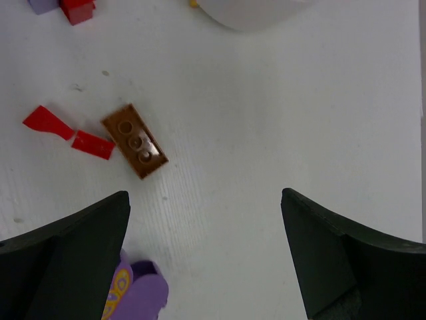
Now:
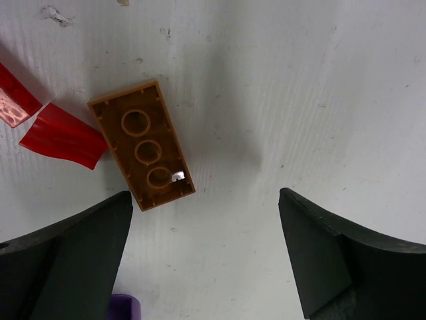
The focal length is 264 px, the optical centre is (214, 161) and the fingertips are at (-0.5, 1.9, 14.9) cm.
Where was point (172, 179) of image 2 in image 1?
[152, 156]
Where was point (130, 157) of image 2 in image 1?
[127, 147]
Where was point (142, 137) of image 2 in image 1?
[131, 135]
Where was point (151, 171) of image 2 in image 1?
[140, 154]
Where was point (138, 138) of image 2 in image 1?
[129, 135]
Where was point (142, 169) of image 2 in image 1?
[135, 153]
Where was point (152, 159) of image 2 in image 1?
[139, 146]
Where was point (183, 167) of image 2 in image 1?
[157, 147]
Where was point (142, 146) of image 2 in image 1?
[131, 140]
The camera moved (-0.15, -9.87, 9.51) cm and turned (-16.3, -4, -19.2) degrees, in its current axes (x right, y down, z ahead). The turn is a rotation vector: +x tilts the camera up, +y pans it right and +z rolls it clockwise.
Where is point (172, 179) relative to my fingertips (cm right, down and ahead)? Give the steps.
In image 1: (152, 156)
Lens distortion: small
With the camera's turn undone = (152, 156) rotated by (16.3, 4, 19.2) degrees = (186, 62)
Parallax in y = 62 - 179 = -117 px
Pixels from centre = 62 - 161 = -99 px
Depth = (focal length * move down - pixels from centre * move ahead) / parallax = (264 * (-9.87) - (-99) * 9.51) / (-117) = (-2605.68 - (-941.49)) / (-117) = -1664.19 / (-117) = 14.2 cm
Right of the camera = (x - centre x) * depth / focal length = (172 - 214) * 14.2 / 264 = -2.3 cm
Down from the camera = (y - centre y) * depth / focal length = (179 - 161) * 14.2 / 264 = 1.0 cm
From the fingertips = (right, down, depth) - fingertips = (-2.3, 1.0, 14.2) - (-0.5, 1.9, 14.9) = (-1.8, -0.9, -0.7) cm
Between the fingers? maybe
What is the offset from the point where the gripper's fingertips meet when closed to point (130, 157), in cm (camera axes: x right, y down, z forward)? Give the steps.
In image 1: (127, 147)
Lens distortion: small
With the camera's turn undone = (127, 147) rotated by (16.3, 4, 19.2) degrees = (164, 44)
Parallax in y = 44 - 157 = -113 px
Pixels from centre = 44 - 161 = -117 px
Depth = (focal length * move down - pixels from centre * move ahead) / parallax = (264 * (-9.87) - (-117) * 9.51) / (-113) = (-2605.68 - (-1112.67)) / (-113) = -1493.01 / (-113) = 13.2 cm
Right of the camera = (x - centre x) * depth / focal length = (130 - 214) * 13.2 / 264 = -4.2 cm
Down from the camera = (y - centre y) * depth / focal length = (157 - 161) * 13.2 / 264 = -0.2 cm
From the fingertips = (right, down, depth) - fingertips = (-4.2, -0.2, 13.2) - (-0.5, 1.9, 14.9) = (-3.7, -2.1, -1.7) cm
Between the fingers? no
